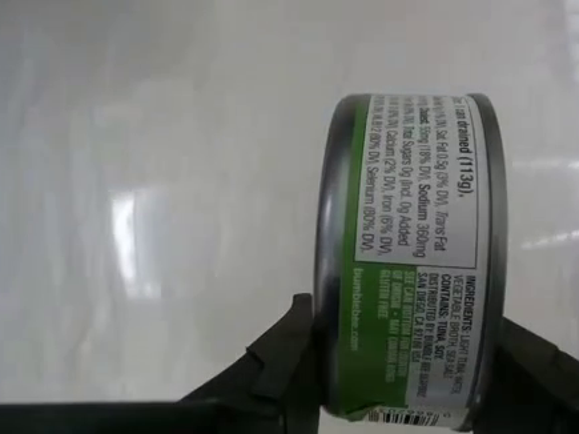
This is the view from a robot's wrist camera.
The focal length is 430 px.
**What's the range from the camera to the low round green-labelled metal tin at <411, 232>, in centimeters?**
Around 7.2 centimeters.

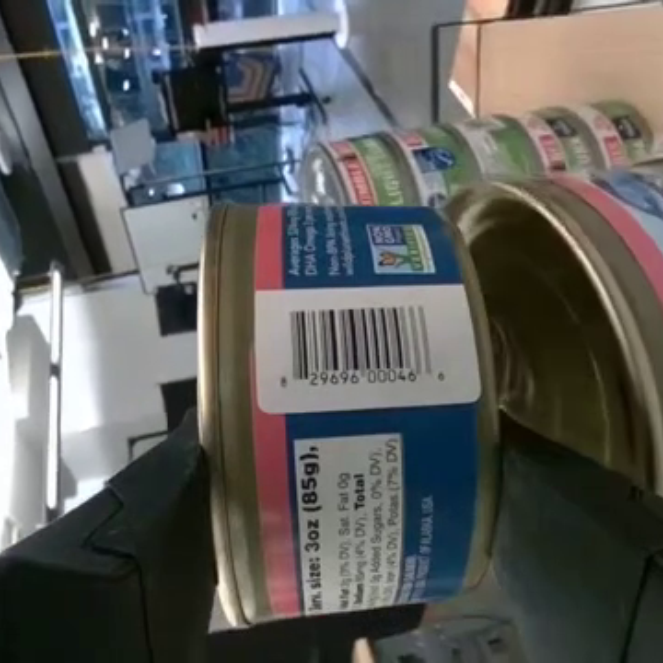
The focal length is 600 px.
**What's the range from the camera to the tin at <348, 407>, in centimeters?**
Around 8.5 centimeters.

